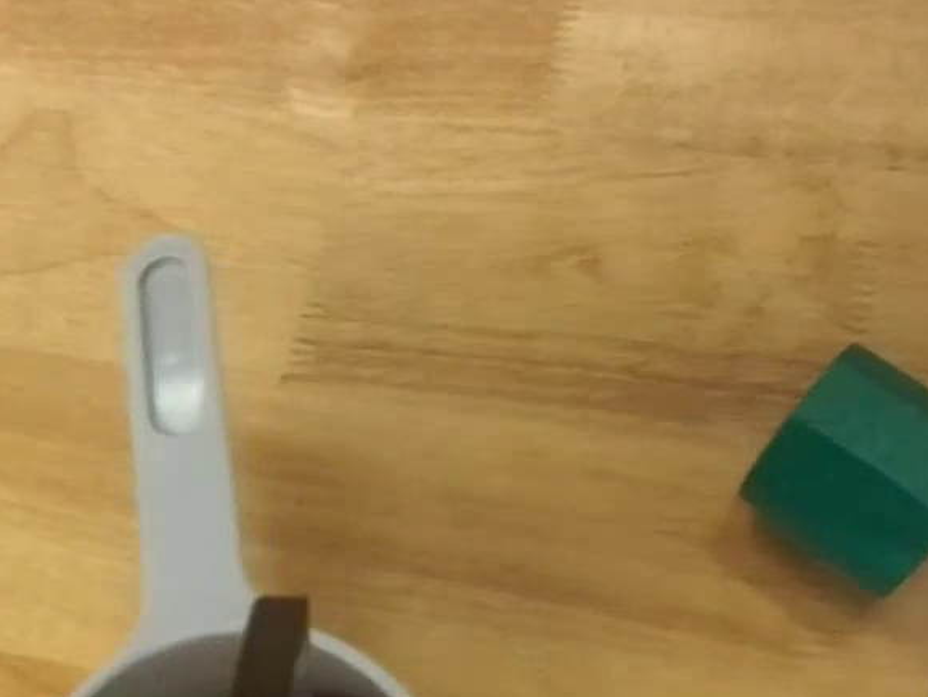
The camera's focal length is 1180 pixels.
If the green block at (871,472) had been mistakenly moved to exactly where the cup handle is, which way would it need to go back in the image, right or left?

right

If a card slides sideways across the lens and the cup handle is still visible after the green block at (871,472) is hidden, which side did the card come from, right or left?

right

